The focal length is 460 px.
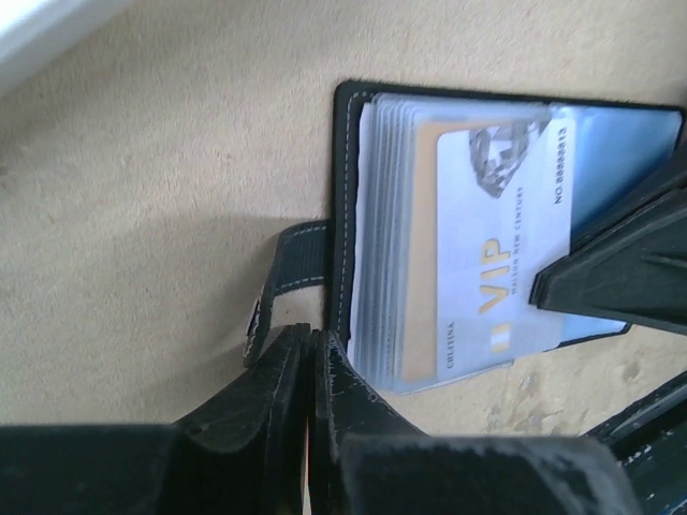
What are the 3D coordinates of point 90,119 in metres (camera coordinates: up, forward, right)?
(0.034, 0.112, -0.063)

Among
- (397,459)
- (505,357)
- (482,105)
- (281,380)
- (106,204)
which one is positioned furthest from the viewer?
(505,357)

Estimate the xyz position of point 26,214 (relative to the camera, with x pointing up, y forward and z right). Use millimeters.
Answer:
(11, 112, -79)

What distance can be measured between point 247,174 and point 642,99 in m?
0.17

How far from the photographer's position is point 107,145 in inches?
4.55

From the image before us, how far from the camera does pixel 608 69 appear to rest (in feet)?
0.58

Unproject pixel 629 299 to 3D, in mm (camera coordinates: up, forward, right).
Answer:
(-15, 164, 101)

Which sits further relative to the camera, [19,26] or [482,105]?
[482,105]

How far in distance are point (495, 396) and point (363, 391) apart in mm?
136

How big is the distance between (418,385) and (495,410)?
0.224ft

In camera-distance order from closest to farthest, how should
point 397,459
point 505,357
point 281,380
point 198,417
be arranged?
1. point 397,459
2. point 198,417
3. point 281,380
4. point 505,357

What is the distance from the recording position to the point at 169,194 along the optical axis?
12.5cm

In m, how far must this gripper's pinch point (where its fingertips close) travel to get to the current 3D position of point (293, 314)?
0.01

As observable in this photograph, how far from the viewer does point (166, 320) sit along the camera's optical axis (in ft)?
0.44

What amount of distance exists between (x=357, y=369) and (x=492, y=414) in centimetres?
8.6

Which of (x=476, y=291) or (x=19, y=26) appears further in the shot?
(x=476, y=291)

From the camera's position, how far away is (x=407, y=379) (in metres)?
0.16

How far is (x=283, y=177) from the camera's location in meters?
0.14

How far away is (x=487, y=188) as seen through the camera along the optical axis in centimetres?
14.7

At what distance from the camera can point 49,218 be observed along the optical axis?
0.12 m

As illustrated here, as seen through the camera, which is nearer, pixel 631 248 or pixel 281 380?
pixel 281 380

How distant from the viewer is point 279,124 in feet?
0.43

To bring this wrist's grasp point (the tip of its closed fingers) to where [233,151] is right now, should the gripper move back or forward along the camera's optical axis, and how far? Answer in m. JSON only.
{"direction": "back", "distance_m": 0.019}

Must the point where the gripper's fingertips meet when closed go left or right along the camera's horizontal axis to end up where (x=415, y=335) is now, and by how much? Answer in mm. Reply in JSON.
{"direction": "right", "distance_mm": 35}

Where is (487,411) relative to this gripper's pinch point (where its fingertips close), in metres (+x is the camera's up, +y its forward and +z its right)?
(-0.043, 0.058, 0.075)

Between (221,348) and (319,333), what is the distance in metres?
0.03

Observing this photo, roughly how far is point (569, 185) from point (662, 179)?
3.6 cm
